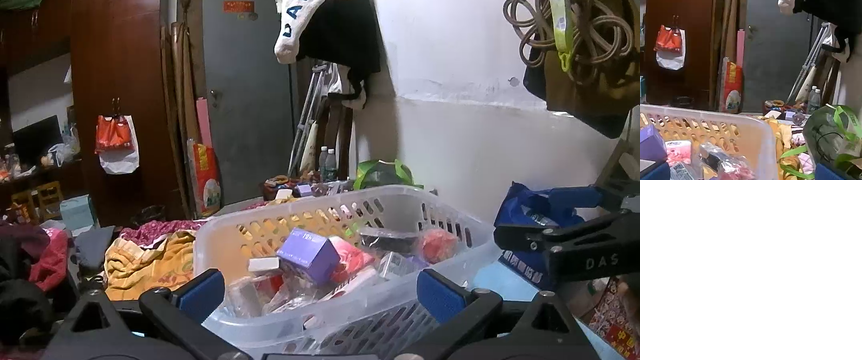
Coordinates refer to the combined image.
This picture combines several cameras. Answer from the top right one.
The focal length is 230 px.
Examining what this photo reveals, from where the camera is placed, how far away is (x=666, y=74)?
2.402 metres

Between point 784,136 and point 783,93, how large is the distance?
166.1 centimetres

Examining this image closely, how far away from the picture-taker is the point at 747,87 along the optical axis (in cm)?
271.6

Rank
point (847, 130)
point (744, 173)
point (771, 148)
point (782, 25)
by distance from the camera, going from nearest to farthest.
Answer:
point (744, 173)
point (771, 148)
point (847, 130)
point (782, 25)

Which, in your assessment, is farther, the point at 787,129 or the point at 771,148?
the point at 787,129

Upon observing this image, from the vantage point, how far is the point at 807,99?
5.773ft

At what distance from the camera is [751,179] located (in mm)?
244

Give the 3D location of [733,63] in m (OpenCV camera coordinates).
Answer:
(-0.195, -0.298, 2.561)

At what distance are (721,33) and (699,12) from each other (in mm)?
406

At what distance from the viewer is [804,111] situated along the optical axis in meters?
1.639

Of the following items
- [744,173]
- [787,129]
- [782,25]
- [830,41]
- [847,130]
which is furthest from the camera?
[782,25]

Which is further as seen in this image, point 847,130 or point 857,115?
point 857,115

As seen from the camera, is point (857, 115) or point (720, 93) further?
point (720, 93)

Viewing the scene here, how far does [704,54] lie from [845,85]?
1502 millimetres

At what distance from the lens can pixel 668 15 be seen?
225.6 cm

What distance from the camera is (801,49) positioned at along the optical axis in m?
2.631

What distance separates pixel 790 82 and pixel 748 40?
69.6 centimetres

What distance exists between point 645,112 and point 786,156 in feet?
1.920

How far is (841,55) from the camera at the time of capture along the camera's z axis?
1.286 meters

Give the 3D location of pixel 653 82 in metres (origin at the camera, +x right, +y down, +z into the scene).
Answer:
(-1.107, -0.105, 2.426)

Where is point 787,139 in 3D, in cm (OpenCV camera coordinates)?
(17.3, 22.8, 103.4)

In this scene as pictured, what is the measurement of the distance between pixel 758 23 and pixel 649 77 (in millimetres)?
1381

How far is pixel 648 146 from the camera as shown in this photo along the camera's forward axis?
285mm
